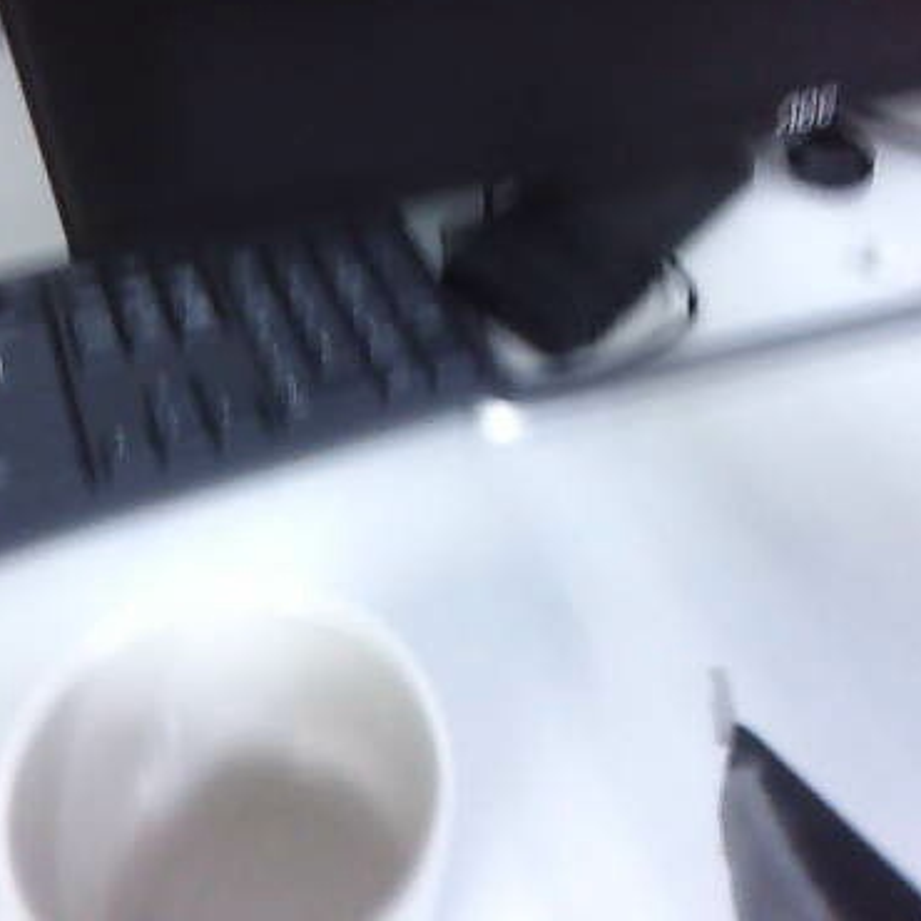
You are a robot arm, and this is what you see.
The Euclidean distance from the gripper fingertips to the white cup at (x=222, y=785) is 20.5 cm.
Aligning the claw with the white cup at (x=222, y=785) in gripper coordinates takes 3.5 cm left and 15.7 cm down.
